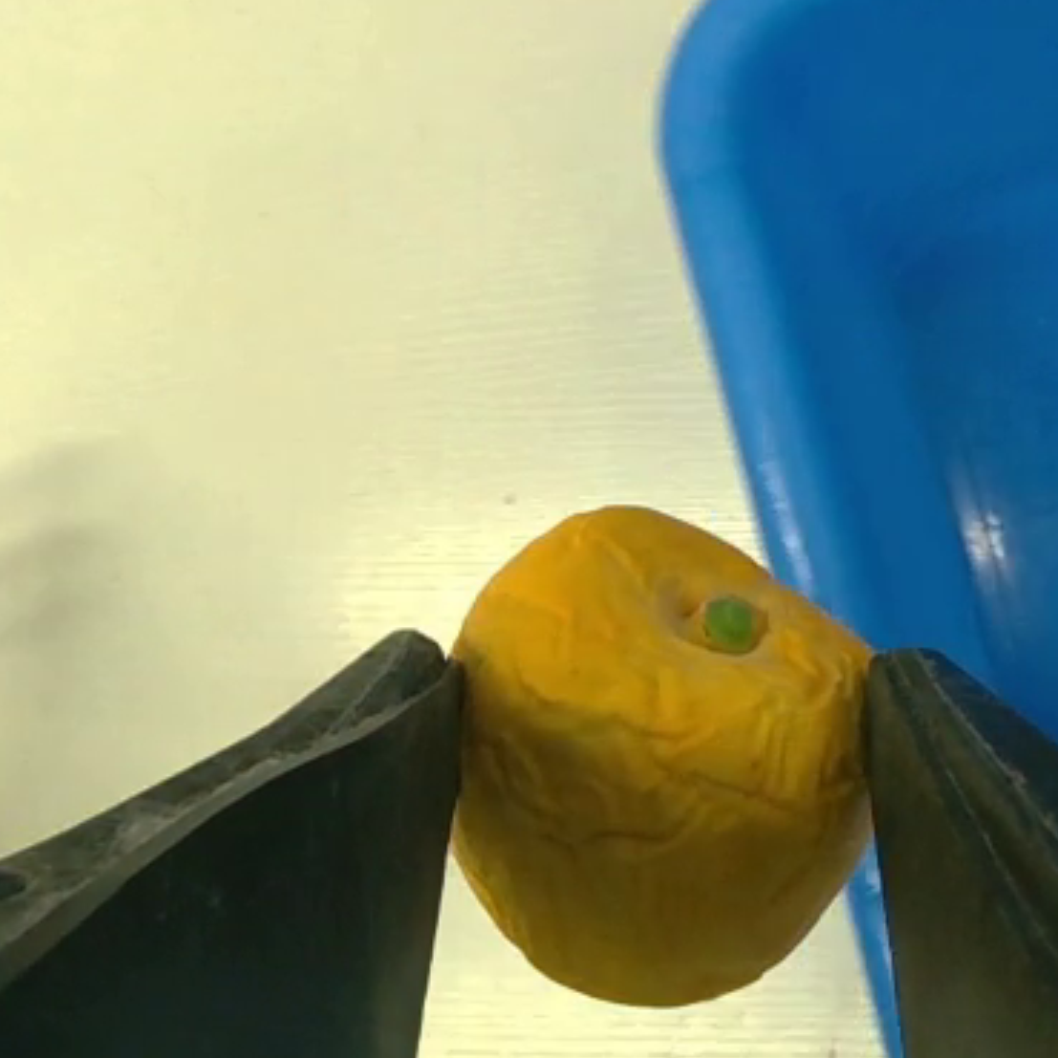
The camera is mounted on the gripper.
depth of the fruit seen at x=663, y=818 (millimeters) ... 130
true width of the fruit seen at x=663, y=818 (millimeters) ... 44
